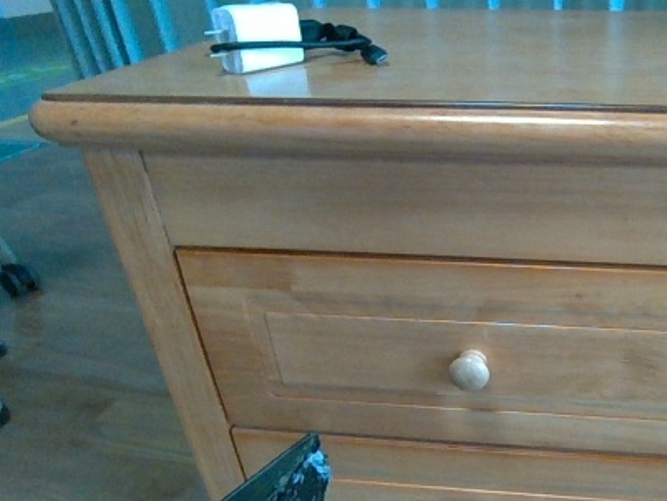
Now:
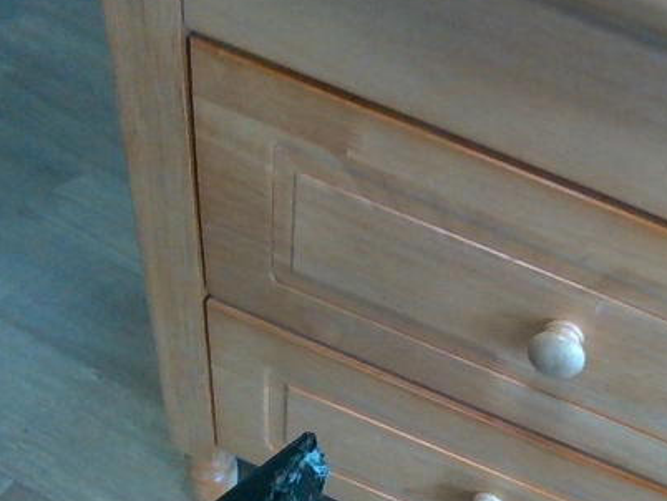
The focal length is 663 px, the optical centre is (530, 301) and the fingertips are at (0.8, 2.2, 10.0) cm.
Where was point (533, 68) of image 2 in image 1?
[380, 197]
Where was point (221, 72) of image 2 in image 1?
[200, 264]
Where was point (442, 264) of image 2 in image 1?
[376, 341]
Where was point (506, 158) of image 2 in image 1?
[386, 255]
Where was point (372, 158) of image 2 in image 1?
[308, 285]
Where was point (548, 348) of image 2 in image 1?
[460, 370]
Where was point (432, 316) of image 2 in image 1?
[384, 380]
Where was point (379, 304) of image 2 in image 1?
[347, 386]
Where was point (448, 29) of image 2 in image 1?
[324, 192]
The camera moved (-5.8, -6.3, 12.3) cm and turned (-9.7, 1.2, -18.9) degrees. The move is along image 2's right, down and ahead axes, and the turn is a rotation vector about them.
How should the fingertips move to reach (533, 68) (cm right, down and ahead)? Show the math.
Same point in image 1: (380, 197)
Lens distortion: small
Corrected for the turn = (380, 197) rotated by (9.7, -1.2, 18.9) degrees = (421, 30)
Parallax in x = 421 - 533 = -112 px
Pixels from centre = 421 - 530 = -109 px
Depth = (focal length · move right - pixels from centre · move ahead) / parallax = (663 · (-5.8) - (-109) · 12.3) / (-112) = (-3845.4 - (-1340.7)) / (-112) = -2504.7 / (-112) = 22.4 cm
Right of the camera = (x - centre x) · depth / focal length = (533 - 530) · 22.4 / 663 = 0.1 cm
Down from the camera = (y - centre y) · depth / focal length = (68 - 301) · 22.4 / 663 = -7.9 cm
Offset = (right, down, depth) - fingertips = (0.1, -7.9, 22.4) - (0.8, 2.2, 10.0) = (-0.7, -10.1, 12.4) cm
Between the fingers? no
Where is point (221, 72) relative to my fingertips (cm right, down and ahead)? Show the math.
Same point in image 1: (200, 264)
Lens distortion: small
Corrected for the turn = (200, 264) rotated by (9.7, -1.2, 18.9) degrees = (220, 36)
Parallax in y = 36 - 72 = -36 px
Pixels from centre = 36 - 301 = -265 px
Depth = (focal length · move down - pixels from centre · move ahead) / parallax = (663 · (-6.3) - (-265) · 12.3) / (-36) = (-4176.9 - (-3259.5)) / (-36) = -917.4 / (-36) = 25.5 cm
Right of the camera ≈ -12.0 cm
Down from the camera ≈ -9.0 cm
Offset = (right, down, depth) - fingertips = (-12.0, -9.0, 25.5) - (0.8, 2.2, 10.0) = (-12.8, -11.2, 15.5) cm
Between the fingers? no
